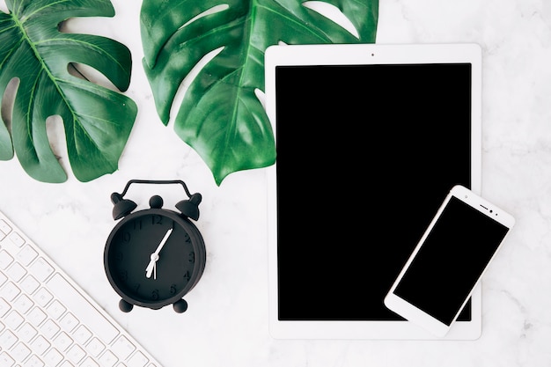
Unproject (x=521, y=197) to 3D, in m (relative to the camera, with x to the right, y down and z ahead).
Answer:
(0.36, 0.02, 0.73)

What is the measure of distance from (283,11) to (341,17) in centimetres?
8

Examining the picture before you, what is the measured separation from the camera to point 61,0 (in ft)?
2.35

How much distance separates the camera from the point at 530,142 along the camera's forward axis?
73 centimetres

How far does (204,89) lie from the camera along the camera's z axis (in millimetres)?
724

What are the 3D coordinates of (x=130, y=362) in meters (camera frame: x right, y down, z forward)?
(-0.22, 0.27, 0.75)

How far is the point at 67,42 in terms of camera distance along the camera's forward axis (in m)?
0.72

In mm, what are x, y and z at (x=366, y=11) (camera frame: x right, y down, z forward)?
(129, -244, 709)

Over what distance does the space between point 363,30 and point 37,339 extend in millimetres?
665

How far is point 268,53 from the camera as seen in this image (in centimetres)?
71

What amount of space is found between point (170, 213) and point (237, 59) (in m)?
0.24

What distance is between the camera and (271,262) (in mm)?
731

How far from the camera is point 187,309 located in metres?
0.75

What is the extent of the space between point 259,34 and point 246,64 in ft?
0.15

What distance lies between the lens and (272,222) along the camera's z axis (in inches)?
28.6

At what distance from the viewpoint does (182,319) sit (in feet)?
2.48

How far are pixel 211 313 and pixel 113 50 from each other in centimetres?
41

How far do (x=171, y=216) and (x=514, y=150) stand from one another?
50 cm
